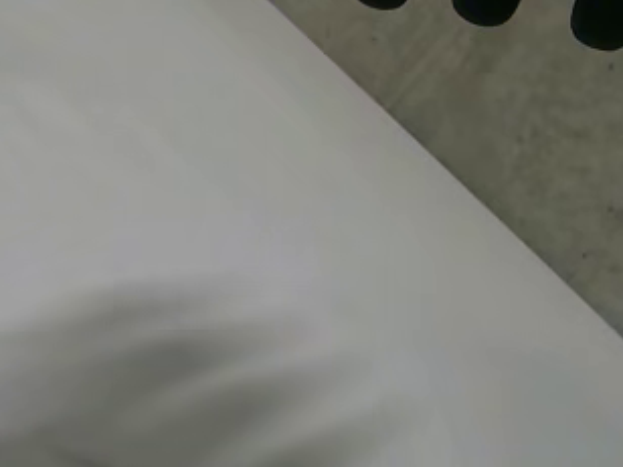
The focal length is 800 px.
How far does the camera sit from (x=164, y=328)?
0.249m

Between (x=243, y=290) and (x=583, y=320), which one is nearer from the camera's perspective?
(x=243, y=290)

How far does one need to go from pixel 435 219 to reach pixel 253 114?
5.86 inches

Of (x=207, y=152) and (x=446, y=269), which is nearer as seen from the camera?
(x=207, y=152)

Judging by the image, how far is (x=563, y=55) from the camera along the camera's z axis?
2.094 feet

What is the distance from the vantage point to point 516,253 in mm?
610

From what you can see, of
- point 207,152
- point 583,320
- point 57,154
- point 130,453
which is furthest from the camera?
point 583,320

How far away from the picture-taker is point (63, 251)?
0.812 feet

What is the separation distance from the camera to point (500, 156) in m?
0.664

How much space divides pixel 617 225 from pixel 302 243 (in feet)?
1.139

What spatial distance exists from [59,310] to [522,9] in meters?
0.526

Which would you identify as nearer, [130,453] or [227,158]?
[130,453]

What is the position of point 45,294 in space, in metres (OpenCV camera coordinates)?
(-0.078, 0.018, 0.226)

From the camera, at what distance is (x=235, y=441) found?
22.8cm

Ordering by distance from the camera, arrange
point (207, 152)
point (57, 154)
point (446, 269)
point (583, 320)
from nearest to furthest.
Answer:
point (57, 154)
point (207, 152)
point (446, 269)
point (583, 320)

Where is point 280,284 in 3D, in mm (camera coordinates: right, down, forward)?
(-13, 21, 320)

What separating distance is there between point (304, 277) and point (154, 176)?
0.247ft

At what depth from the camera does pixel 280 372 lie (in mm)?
271

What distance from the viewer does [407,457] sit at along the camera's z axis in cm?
27.9

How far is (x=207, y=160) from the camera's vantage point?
0.367 metres

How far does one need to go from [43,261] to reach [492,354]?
0.808 ft

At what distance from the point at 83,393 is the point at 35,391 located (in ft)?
0.046

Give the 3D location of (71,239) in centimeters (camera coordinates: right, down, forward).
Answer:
(-7.8, 0.2, 25.5)
